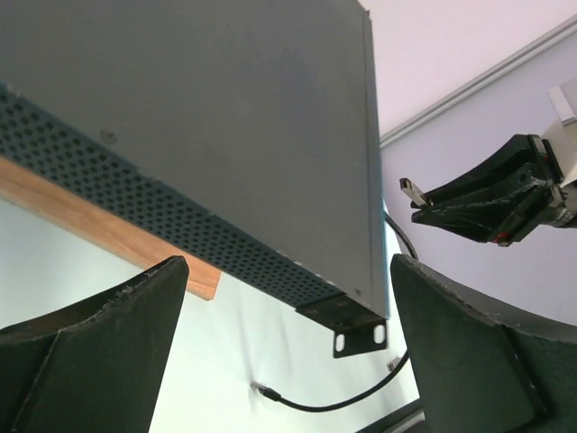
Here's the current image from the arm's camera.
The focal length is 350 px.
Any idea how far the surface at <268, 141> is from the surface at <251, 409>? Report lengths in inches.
15.7

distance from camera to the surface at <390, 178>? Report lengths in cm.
110.1

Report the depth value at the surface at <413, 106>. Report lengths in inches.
39.3

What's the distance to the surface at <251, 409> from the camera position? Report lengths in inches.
18.4

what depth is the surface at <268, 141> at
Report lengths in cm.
20.7

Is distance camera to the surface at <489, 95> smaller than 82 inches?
yes

